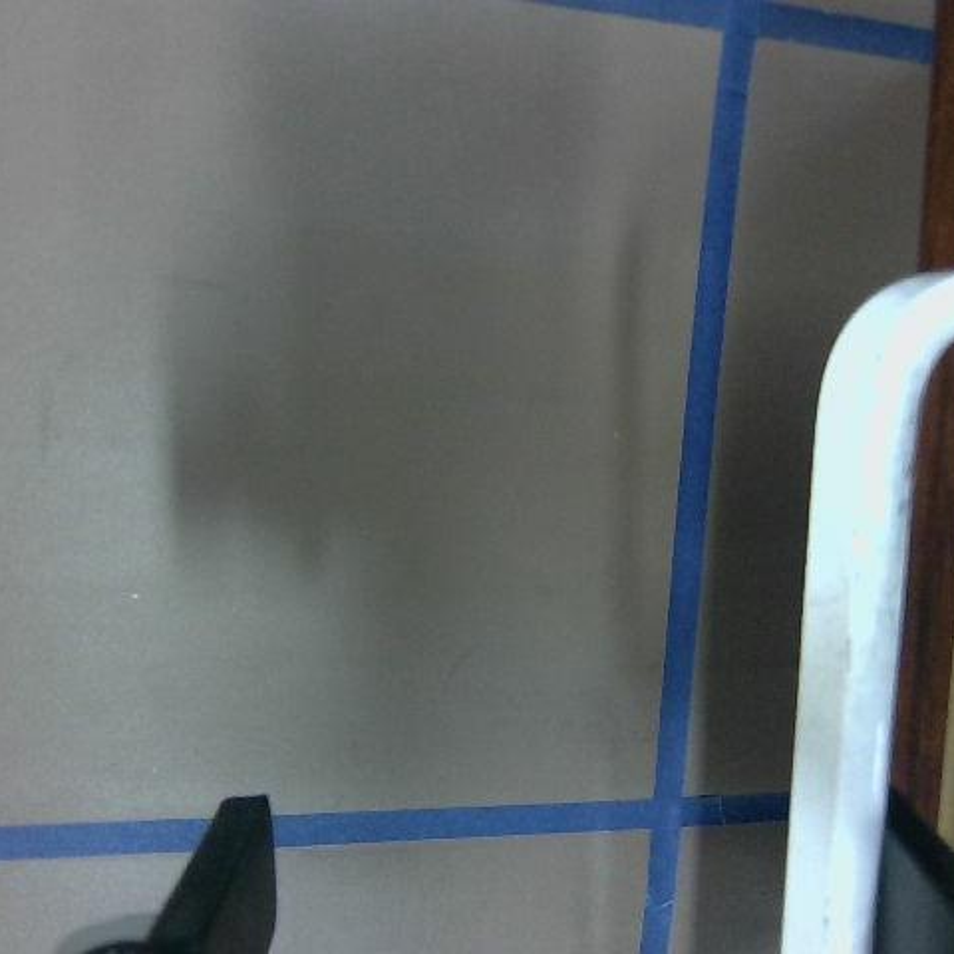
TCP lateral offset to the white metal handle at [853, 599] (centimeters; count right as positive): +4.0
